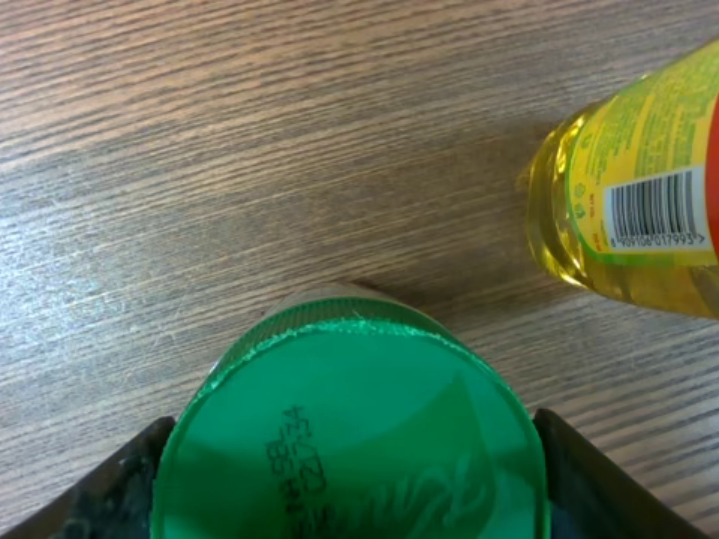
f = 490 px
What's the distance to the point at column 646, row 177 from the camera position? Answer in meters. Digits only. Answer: 0.107
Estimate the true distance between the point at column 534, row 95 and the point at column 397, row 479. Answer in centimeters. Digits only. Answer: 14.0
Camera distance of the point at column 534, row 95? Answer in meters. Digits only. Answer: 0.165
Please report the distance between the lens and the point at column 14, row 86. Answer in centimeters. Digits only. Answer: 15.2
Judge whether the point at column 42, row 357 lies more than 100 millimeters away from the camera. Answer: yes
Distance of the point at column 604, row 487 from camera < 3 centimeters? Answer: no
